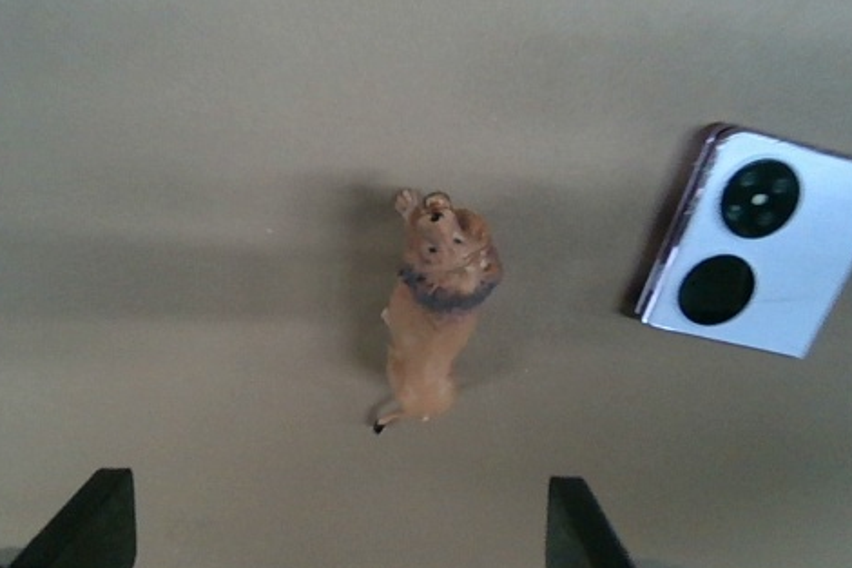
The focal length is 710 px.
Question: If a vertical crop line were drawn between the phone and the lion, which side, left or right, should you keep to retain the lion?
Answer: left

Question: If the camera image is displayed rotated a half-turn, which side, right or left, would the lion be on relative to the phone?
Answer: right

